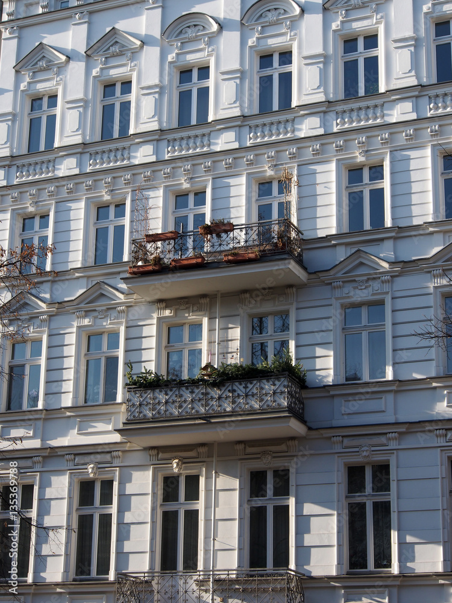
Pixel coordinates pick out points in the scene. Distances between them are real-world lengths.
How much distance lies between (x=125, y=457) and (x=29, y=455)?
262 cm

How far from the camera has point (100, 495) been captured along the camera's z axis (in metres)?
23.1

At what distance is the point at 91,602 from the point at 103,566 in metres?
0.86

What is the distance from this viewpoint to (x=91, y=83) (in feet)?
88.0

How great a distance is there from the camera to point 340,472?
2091cm

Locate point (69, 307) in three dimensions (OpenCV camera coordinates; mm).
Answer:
(-3950, 159, 24766)

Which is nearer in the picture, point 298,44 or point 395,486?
point 395,486

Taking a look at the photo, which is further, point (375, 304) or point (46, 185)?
point (46, 185)

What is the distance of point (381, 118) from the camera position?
23.3 meters

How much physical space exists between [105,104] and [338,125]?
22.2 ft

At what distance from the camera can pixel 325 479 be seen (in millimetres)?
20906

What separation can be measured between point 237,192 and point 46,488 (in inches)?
333

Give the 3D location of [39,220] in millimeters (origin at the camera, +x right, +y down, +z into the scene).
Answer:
(-4989, -2168, 26328)

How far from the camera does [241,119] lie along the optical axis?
24.6 m

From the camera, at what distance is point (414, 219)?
72.7 ft

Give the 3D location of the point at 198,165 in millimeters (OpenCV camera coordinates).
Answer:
(-688, -3411, 24703)

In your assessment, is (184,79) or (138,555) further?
(184,79)

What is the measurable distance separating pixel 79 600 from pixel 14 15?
1680 cm

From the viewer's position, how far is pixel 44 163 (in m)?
26.7

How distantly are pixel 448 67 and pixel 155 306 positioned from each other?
9.00 meters

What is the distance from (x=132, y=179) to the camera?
25297 mm
